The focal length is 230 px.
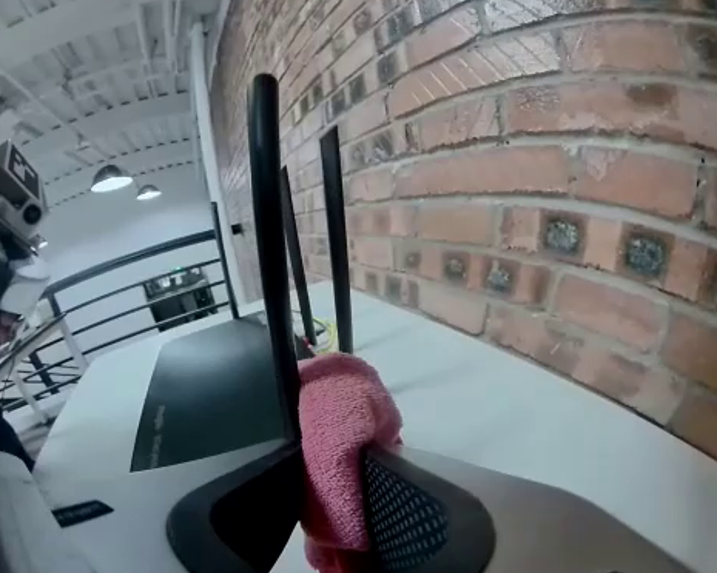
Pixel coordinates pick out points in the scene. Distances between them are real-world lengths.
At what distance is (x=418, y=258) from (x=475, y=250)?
3.93 inches

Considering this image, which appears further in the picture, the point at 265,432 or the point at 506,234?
the point at 506,234

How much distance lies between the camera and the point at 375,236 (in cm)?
44.7

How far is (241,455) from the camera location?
69 millimetres

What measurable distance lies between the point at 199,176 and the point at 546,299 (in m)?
5.349

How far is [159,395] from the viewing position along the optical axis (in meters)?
0.167

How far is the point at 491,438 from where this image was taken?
159 mm

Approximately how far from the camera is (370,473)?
7.6 centimetres

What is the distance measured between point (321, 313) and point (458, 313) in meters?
0.242

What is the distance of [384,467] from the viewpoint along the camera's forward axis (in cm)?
7.1

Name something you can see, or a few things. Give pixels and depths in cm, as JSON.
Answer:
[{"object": "cloth", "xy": [338, 453], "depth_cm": 7.9}, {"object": "antenna", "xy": [273, 268], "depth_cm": 7.8}]

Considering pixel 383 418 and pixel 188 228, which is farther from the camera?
pixel 188 228

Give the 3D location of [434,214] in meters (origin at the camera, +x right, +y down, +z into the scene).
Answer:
(0.108, -0.104, 0.328)

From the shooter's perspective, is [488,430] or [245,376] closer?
[488,430]

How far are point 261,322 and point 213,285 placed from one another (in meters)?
1.717

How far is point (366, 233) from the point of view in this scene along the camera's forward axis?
46.7 centimetres

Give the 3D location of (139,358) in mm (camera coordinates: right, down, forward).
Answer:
(-418, 123, 321)

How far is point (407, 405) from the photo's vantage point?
205 mm
